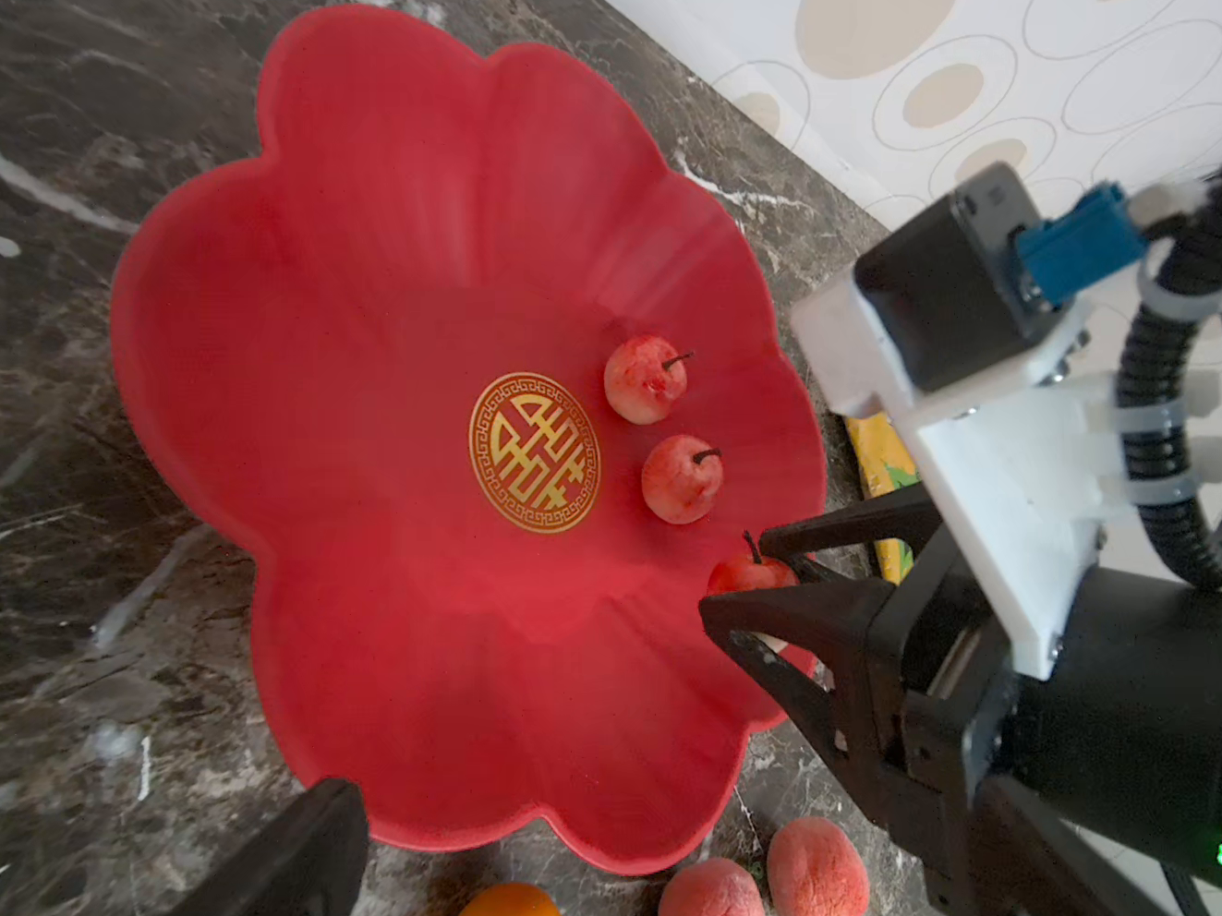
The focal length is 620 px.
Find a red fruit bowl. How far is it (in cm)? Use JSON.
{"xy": [380, 296], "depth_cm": 20.3}
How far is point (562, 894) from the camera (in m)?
0.208
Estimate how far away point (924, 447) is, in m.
0.130
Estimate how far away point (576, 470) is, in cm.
25.1
